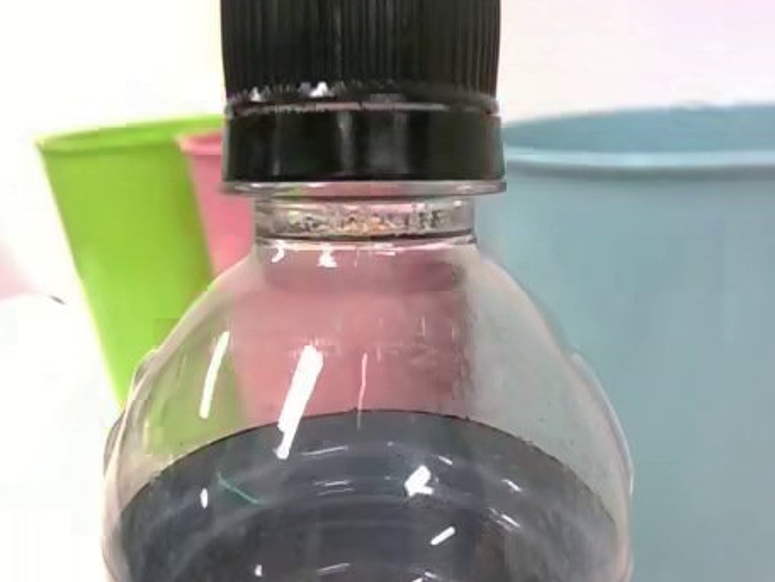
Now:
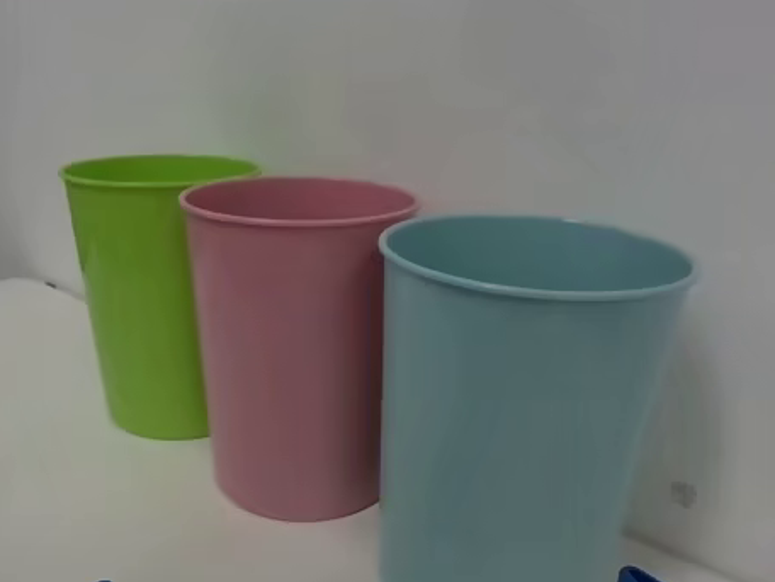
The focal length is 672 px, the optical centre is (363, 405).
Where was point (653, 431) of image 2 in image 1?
out of view
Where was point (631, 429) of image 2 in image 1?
out of view
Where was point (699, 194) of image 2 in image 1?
out of view
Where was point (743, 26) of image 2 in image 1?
out of view
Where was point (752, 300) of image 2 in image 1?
out of view
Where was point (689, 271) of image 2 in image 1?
out of view
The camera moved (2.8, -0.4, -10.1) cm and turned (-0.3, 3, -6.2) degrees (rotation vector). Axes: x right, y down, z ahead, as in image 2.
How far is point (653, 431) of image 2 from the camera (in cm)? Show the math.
Match in image 1: out of view, so can't triangulate
Depth by eye ≈ 45.7 cm
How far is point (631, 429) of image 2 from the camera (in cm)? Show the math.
Match in image 1: out of view, so can't triangulate
Depth by eye ≈ 33.6 cm
